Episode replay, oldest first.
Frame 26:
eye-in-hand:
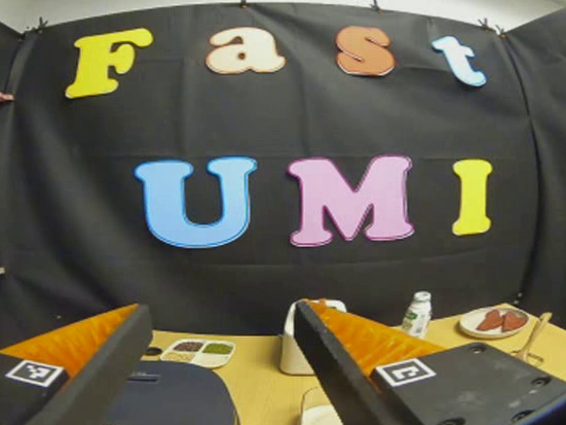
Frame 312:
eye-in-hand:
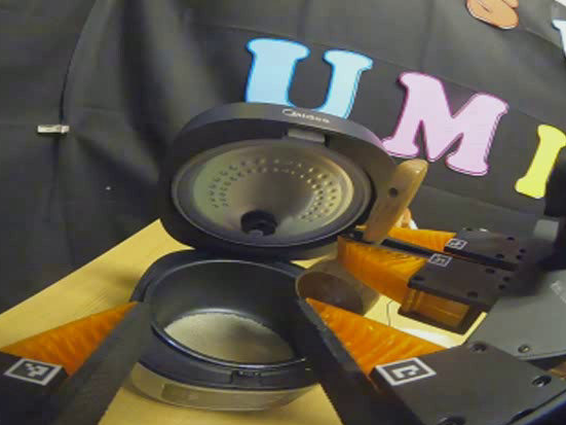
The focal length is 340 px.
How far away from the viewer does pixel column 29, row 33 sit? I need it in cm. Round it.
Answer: 52 cm.
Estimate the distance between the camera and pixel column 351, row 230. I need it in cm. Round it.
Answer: 38 cm.
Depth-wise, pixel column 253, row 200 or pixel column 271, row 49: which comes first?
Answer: Pixel column 253, row 200.
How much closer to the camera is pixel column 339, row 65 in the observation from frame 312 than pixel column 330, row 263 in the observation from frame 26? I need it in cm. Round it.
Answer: 15 cm.
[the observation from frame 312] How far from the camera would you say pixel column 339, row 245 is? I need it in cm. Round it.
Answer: 38 cm.
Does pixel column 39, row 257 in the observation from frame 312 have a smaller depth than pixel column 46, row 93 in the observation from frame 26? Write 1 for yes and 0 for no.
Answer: 0
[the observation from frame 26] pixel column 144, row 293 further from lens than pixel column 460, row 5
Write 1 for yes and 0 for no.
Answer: 0
